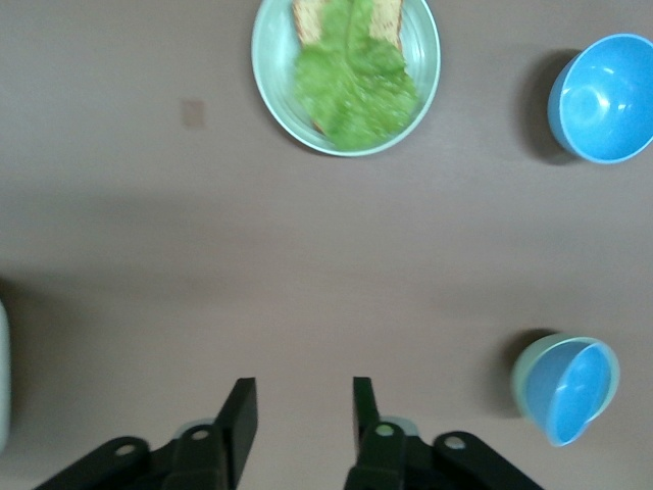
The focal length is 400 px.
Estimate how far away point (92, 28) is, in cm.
39.5
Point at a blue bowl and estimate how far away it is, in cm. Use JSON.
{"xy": [602, 94], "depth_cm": 47.6}
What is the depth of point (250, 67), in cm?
42.3
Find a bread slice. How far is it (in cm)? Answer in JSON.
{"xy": [384, 25], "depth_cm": 40.4}
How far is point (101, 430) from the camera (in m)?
0.490
